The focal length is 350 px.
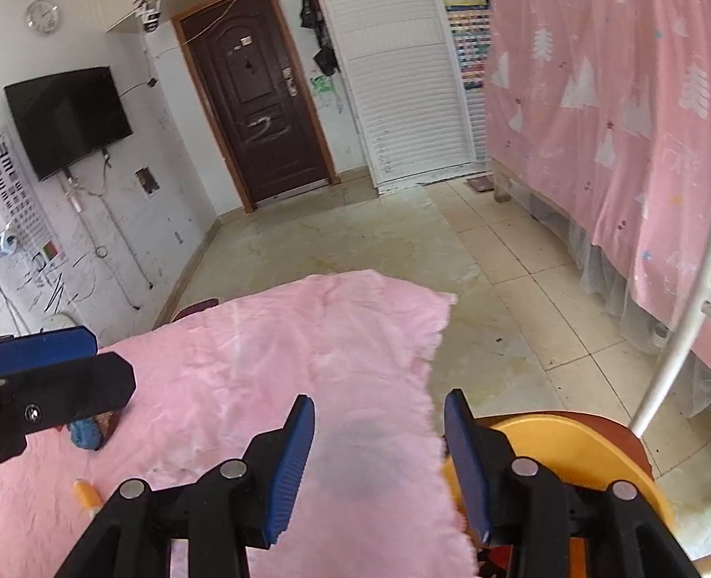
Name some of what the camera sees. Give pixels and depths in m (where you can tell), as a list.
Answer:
- brown door (261, 99): 2.563 m
- blue wrapper (85, 432)

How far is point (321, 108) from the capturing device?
8.561 ft

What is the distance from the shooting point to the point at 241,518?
2.42 inches

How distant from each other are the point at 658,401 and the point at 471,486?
0.49 meters

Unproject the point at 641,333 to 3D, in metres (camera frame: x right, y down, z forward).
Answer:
(0.950, 0.129, 0.870)

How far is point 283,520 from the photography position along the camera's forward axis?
0.235 ft

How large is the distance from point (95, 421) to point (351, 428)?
24.4cm

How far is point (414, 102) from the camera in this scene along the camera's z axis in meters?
2.12

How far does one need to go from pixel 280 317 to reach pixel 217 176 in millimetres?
2995

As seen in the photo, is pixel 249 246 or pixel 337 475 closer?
pixel 337 475

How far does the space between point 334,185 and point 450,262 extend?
167.3cm

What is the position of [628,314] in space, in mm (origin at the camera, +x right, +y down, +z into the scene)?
(913, 68, 909)

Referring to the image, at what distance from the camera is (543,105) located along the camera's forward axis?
118.2 centimetres

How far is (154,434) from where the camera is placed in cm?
22.2

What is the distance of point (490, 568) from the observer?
28.8 centimetres

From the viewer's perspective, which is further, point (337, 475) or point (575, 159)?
point (575, 159)

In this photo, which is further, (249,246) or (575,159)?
(249,246)

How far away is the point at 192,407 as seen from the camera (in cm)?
23.4
